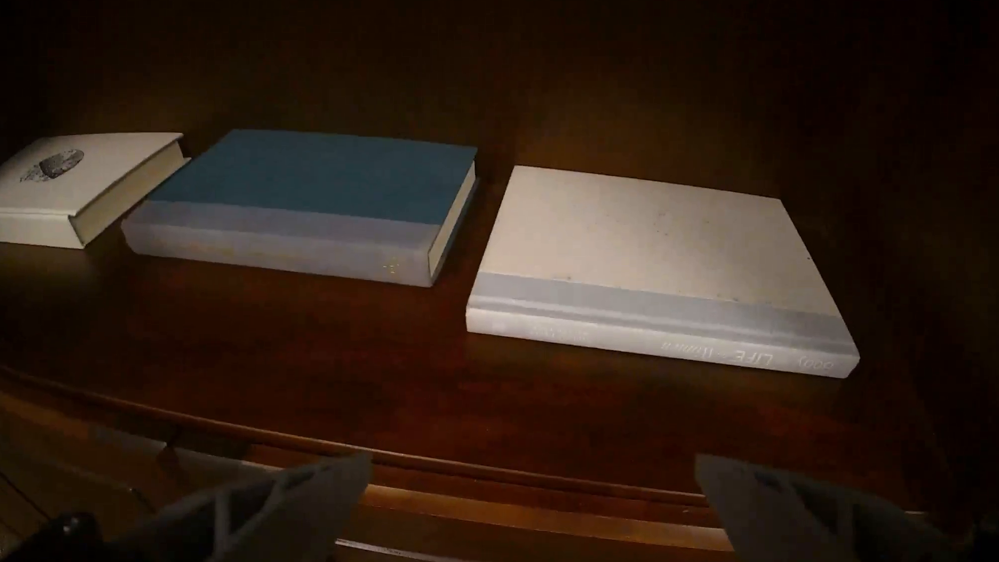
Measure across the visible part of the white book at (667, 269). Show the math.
Real size ≈ 23.6 cm
Opposite edges: (486, 247), (827, 290)
Apparent size = √((827 - 486)² + (290 - 247)²) = 344 px
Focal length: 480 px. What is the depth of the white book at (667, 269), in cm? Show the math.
Depth = focal length · real size / apparent size = 480 · 23.6 / 344 = 32.9 cm
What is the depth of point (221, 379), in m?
0.26
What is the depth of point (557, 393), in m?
0.27
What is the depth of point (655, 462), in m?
0.24
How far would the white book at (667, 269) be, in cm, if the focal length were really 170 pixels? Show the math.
Depth = focal length · real size / apparent size = 170 · 23.6 / 344 = 11.7 cm
